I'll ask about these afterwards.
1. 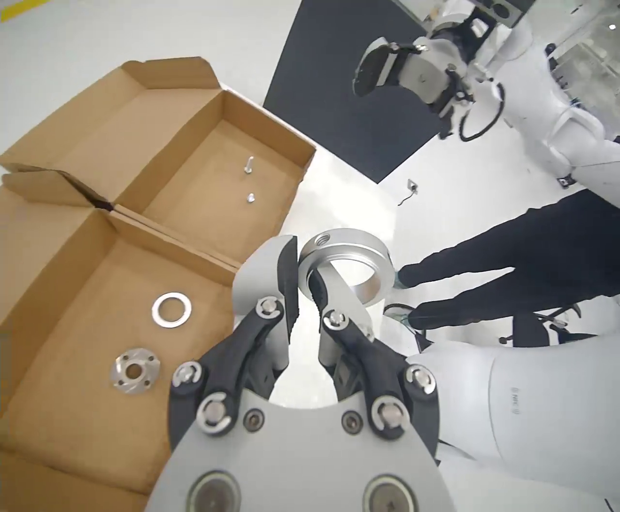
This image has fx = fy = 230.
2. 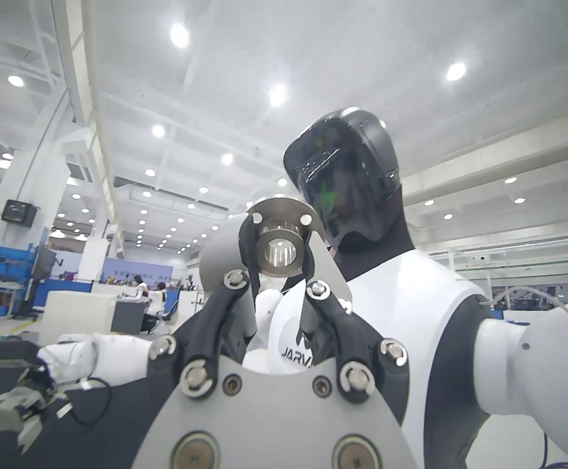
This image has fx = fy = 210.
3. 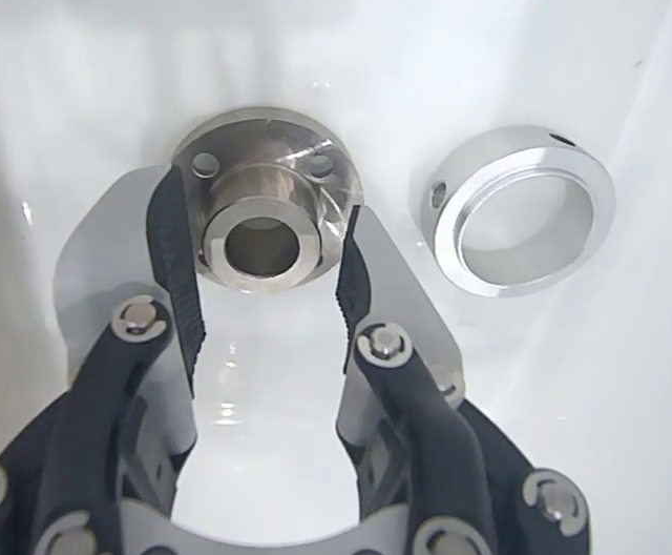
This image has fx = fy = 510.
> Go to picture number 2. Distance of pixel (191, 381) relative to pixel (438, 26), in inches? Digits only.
215.8
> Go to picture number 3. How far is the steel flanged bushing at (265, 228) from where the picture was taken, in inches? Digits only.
5.0
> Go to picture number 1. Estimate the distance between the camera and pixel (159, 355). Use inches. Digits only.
12.3
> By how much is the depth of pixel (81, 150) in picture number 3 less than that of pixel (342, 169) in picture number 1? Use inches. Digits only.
18.7
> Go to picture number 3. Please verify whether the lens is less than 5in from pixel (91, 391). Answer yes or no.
Yes.
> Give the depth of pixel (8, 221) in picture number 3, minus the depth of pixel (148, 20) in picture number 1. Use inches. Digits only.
-49.9
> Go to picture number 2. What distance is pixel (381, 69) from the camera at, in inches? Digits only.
153.0
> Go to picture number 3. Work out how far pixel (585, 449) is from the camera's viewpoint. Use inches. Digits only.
9.7
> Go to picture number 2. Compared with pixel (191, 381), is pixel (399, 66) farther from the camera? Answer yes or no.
Yes.
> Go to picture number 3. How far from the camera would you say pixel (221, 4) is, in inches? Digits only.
4.3
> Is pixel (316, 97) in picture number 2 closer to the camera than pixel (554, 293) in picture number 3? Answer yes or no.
No.
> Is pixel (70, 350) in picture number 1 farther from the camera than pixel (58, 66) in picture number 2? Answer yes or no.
No.
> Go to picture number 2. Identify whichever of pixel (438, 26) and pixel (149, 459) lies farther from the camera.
pixel (438, 26)
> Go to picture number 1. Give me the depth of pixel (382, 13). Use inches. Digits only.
27.8
